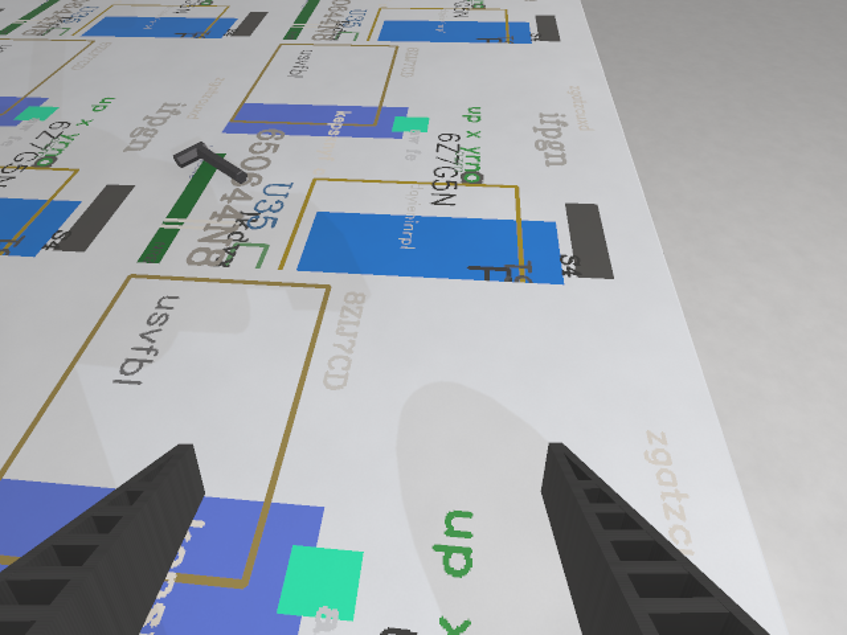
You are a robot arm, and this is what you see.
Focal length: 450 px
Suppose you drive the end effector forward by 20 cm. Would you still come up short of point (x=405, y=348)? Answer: no
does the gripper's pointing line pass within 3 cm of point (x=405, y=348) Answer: yes
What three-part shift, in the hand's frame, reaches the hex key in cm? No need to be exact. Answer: 13 left / 6 up / 23 forward
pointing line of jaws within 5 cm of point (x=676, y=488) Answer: no
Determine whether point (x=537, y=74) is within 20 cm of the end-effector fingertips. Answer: no
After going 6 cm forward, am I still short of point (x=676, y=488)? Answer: no
